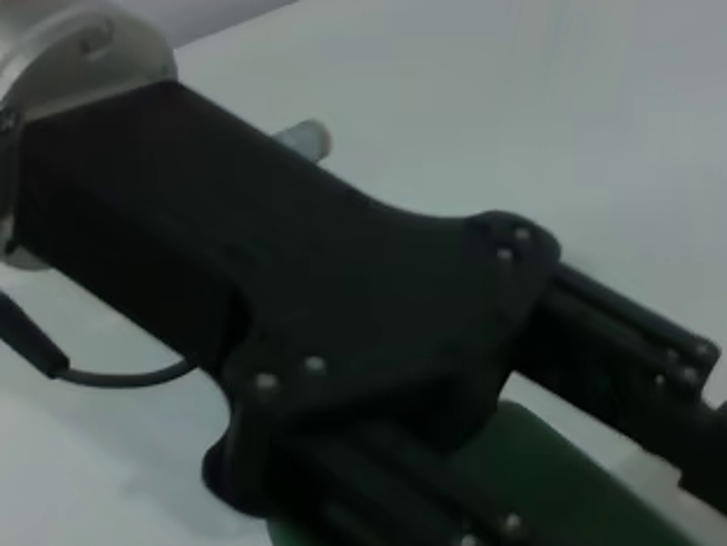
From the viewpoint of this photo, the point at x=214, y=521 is 37.7cm away.
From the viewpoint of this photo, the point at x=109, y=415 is 44.6cm away.
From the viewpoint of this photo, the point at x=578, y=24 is 64.7cm away.
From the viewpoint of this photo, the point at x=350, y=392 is 21.3cm away.
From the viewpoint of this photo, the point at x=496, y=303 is 23.8cm away.
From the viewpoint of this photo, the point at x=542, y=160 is 53.4cm away.
